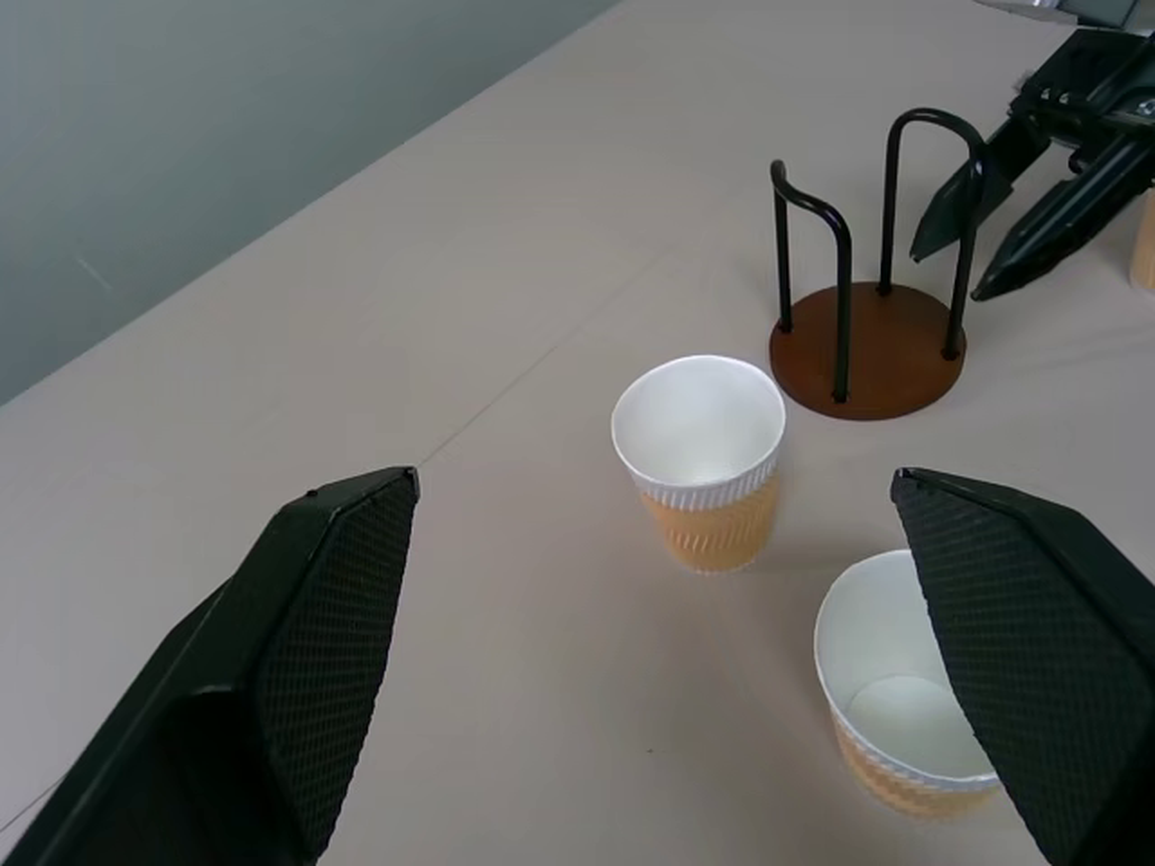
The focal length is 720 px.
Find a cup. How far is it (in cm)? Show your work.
Pixel: (699, 424)
Edges: (667, 364), (764, 546)
Size in pixels = √((764 - 667)² + (546 - 364)²) = 206 px
Actual size ≈ 9.8 cm
Distance from the camera = focal length · actual size / size in pixels = 720 · 9.8 / 206 = 34.3 cm
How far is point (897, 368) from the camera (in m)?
0.387
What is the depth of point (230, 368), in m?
0.587
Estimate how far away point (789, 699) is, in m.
0.300
